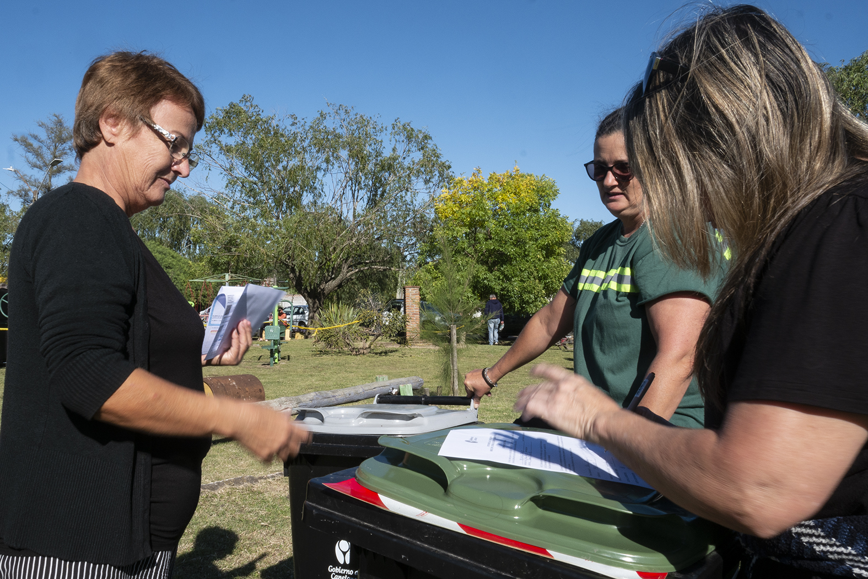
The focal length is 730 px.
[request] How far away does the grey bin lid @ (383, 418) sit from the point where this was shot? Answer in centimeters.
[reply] I'd say 144.8 centimeters.
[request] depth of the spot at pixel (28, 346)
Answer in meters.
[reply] About 1.002 meters.
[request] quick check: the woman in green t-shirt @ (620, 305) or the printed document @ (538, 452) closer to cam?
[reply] It looks like the printed document is nearer.
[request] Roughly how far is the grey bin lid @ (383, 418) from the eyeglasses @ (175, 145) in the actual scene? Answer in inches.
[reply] My estimate is 25.6 inches.
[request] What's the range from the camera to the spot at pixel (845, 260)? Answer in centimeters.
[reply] The depth is 71.5 centimeters.
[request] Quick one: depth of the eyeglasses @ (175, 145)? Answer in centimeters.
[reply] 115.1 centimeters or so.
